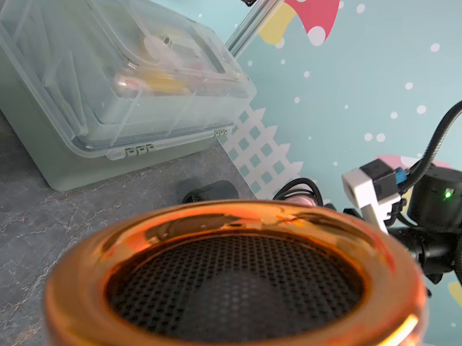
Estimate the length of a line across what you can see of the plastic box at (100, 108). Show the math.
True size ≈ 30.6 cm
Edges: (65, 189), (147, 0)
Size in the image = sqrt((147 - 65)^2 + (189 - 0)^2) = 206 px
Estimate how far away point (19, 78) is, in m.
0.339
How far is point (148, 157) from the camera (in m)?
0.491
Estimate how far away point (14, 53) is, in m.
0.338
